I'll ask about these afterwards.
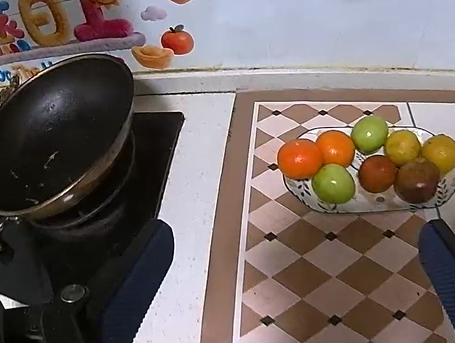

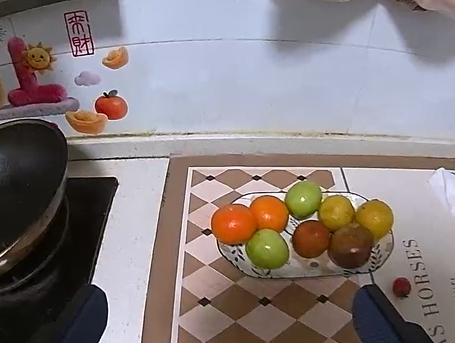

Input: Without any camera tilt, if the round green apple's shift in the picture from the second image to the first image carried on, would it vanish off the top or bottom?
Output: Top.
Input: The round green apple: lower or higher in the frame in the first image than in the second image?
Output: Higher.
